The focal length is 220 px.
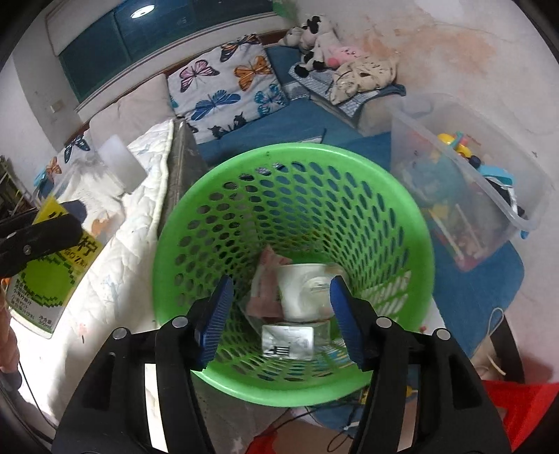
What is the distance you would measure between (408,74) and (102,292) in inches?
41.09

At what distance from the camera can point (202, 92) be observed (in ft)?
2.919

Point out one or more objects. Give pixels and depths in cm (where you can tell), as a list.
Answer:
- green basket (415, 224): 17.2 cm
- red bag (516, 405)
- white cup (299, 290): 29.8 cm
- small carton (289, 341): 22.3 cm
- pink wrapper (266, 293): 31.0 cm

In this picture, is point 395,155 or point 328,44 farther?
point 328,44

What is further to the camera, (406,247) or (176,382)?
(406,247)

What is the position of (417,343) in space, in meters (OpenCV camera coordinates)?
(0.055, 0.047, 0.063)

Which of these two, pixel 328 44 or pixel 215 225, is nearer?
pixel 215 225

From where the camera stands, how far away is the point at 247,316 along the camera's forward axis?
0.293 m

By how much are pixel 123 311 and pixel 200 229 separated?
13.6 centimetres

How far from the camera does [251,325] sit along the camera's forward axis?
287 mm

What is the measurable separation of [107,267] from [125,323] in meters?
0.094

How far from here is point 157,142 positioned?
399 mm

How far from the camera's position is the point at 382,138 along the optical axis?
28.25 inches

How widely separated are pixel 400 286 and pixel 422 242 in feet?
0.151

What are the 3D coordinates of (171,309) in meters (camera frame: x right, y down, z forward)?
(-0.100, 0.078, 0.168)

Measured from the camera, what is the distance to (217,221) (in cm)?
27.7

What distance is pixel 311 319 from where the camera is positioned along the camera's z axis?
0.922ft

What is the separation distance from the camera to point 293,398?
0.112m
